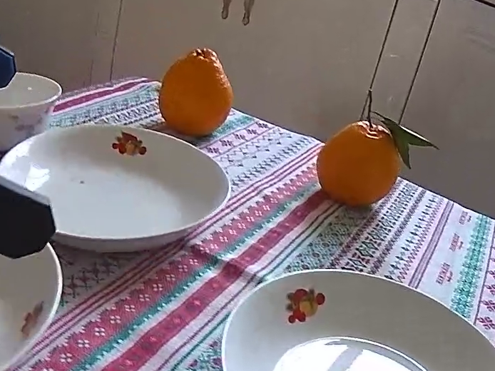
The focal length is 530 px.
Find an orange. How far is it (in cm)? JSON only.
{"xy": [193, 87], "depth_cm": 52.9}
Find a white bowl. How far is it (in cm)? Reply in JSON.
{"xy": [7, 115], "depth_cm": 40.2}
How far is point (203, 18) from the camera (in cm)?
123.6
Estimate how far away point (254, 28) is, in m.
1.196
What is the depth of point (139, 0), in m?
1.287
